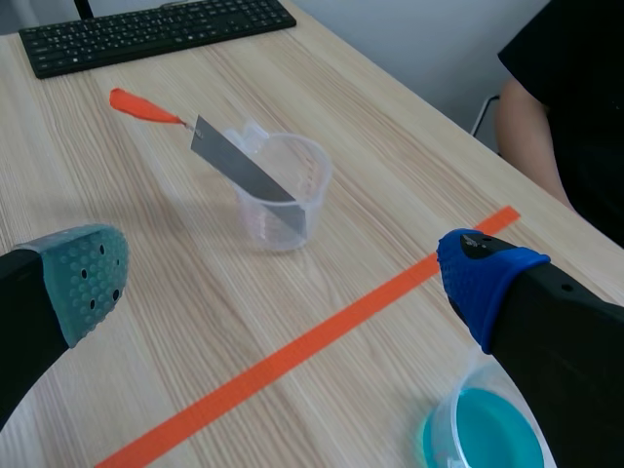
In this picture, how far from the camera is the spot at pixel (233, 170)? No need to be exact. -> 32 centimeters
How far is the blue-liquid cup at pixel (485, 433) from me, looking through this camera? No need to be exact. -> 28 centimeters
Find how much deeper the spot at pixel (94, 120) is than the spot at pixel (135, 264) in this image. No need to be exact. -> 12 centimeters
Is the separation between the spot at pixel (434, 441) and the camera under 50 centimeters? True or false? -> true
